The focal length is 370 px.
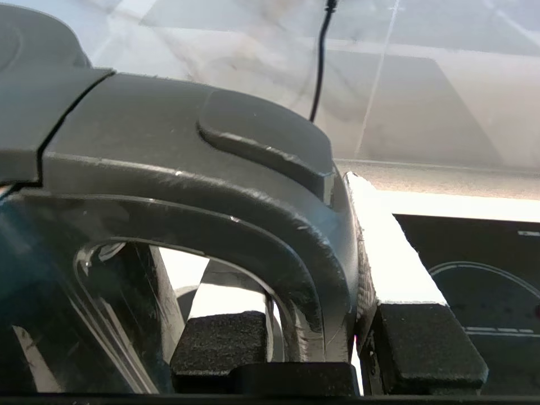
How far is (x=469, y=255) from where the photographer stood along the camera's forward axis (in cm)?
51.8

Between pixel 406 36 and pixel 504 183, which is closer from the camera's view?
pixel 406 36

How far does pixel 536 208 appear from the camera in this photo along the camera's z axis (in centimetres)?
58.9

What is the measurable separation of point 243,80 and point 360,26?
152 millimetres

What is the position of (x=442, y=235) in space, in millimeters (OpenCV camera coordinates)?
(258, 49, 540)

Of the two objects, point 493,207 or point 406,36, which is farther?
point 493,207

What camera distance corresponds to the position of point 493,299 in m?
0.469

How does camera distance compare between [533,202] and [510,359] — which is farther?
[533,202]

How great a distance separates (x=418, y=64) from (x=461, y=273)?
28.4 cm

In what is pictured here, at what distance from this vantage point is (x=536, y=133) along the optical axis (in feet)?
1.743

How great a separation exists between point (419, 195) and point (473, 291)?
17.3 cm

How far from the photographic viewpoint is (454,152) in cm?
54.9

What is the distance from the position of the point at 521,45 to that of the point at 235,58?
1.156 feet

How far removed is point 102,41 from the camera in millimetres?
424

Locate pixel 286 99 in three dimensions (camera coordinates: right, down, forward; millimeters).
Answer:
(21, -136, 483)

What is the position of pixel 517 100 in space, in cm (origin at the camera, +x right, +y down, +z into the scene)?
(34.0, -14.0, 49.5)

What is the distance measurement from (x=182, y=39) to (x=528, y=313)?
54.6 cm

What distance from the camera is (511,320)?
1.475 feet

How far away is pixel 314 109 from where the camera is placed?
1.616ft

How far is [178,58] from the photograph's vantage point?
441 millimetres

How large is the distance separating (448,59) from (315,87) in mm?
168
